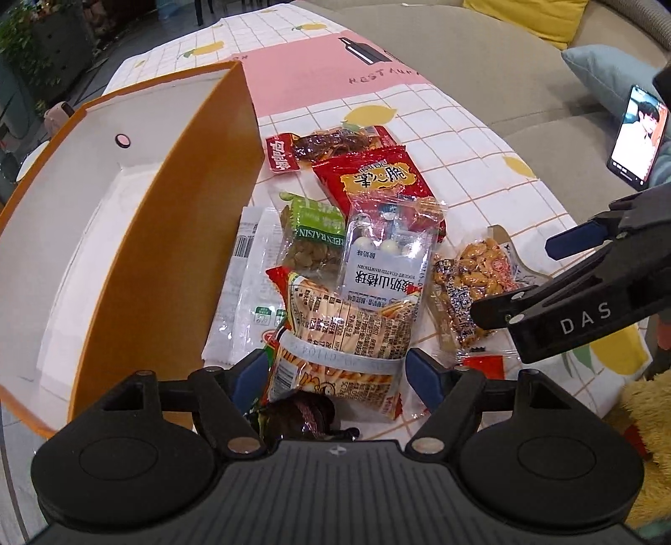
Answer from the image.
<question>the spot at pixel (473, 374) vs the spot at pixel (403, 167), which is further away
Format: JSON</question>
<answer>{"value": "spot at pixel (403, 167)"}</answer>
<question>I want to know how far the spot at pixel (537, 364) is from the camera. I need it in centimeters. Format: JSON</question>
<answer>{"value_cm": 19.7}</answer>
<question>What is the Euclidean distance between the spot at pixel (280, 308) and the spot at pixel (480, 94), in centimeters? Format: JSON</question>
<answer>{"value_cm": 43.8}</answer>
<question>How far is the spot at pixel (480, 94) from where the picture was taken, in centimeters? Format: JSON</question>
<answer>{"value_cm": 38.6}</answer>
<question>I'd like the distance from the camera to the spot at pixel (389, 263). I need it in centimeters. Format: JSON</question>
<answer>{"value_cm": 20.4}</answer>
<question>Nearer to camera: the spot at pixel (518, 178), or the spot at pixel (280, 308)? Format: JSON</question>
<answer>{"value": "spot at pixel (280, 308)"}</answer>
